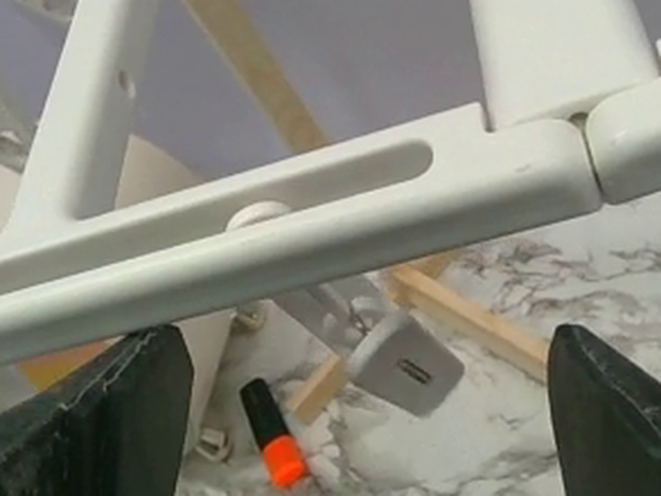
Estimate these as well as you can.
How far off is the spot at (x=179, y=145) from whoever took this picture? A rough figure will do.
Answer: ~37in
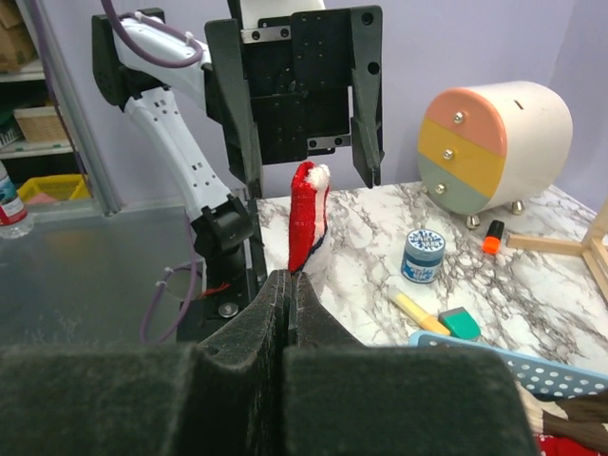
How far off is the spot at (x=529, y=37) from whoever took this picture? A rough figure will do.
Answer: ~32in
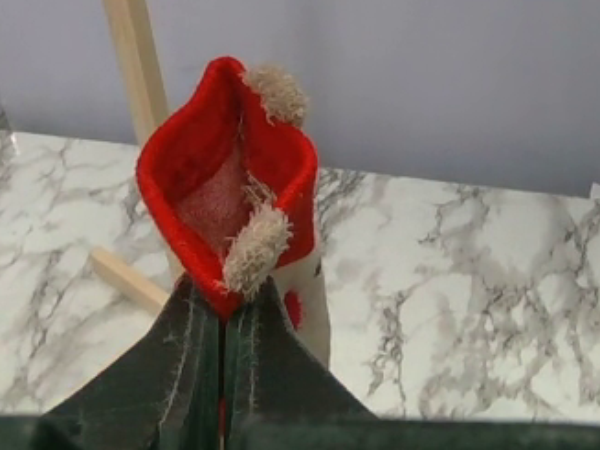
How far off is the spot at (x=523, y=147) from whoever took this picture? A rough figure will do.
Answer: ~27in
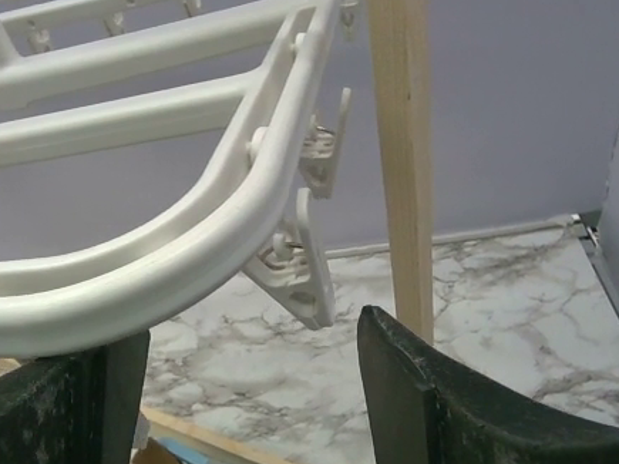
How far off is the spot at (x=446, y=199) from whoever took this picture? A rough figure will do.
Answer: ~29in
